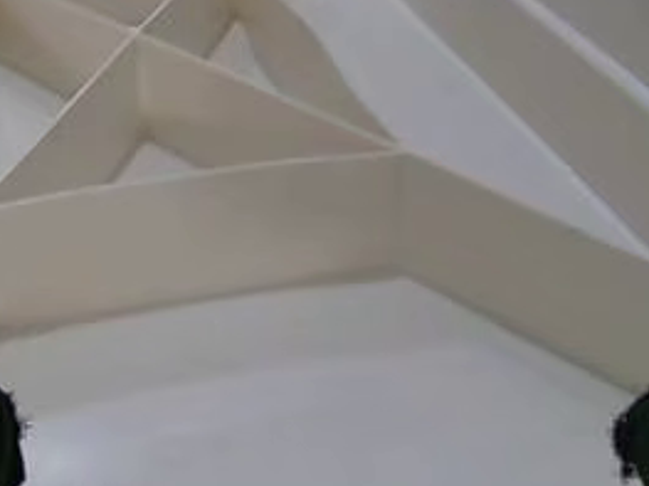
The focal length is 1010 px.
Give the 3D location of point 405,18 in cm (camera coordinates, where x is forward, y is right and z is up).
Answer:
(38.4, 3.0, 8.3)

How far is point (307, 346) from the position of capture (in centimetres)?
23.4

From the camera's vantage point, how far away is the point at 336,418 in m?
0.217

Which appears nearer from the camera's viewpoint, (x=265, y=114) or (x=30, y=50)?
(x=265, y=114)

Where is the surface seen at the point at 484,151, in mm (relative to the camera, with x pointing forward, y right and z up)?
(305, 47, 26)

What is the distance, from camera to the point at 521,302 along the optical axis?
0.772ft

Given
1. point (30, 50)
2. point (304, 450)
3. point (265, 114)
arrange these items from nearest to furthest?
point (304, 450)
point (265, 114)
point (30, 50)

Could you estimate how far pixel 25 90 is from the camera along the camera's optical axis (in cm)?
31.8

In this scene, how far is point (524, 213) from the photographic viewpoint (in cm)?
22.6

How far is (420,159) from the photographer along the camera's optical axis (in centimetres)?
23.4

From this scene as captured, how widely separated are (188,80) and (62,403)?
3.92 inches

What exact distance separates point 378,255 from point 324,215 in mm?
20

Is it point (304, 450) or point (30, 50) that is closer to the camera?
point (304, 450)

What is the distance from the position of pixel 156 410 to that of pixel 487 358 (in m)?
0.075

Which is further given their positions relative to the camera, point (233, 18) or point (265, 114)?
point (233, 18)

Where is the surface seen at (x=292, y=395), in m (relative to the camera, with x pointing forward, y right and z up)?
(0.221, -0.007, -0.034)

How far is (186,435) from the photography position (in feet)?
0.688

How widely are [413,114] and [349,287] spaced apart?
0.294ft

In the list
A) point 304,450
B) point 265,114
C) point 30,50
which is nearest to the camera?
point 304,450

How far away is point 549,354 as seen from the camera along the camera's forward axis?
23.5 cm

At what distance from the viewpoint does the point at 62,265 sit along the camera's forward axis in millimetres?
221

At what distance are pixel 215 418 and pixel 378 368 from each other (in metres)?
0.039

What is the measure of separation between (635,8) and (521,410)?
0.158 metres
